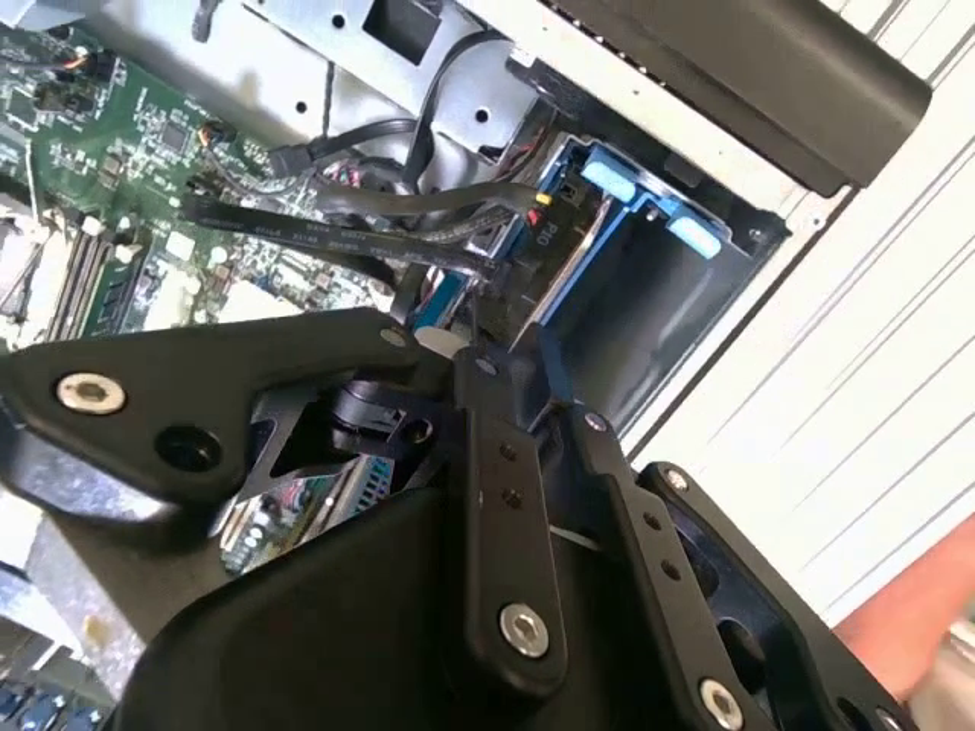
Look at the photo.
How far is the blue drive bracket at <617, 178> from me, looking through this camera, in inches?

6.8 in

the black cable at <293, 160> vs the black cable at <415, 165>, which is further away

The black cable at <293, 160>

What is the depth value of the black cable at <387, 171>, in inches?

12.1 in

